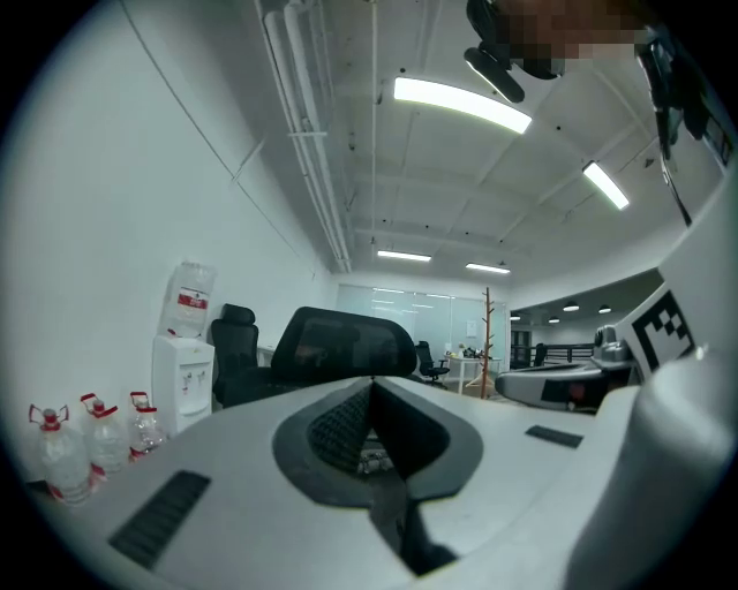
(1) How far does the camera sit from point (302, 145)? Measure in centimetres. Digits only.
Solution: 131.6
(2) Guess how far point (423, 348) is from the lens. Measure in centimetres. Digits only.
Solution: 379.0
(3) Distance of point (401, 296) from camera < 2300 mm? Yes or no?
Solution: no
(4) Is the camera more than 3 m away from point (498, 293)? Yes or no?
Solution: yes
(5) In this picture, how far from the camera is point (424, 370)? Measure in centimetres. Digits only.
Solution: 345.8
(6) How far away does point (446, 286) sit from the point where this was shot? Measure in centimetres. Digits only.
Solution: 459.7
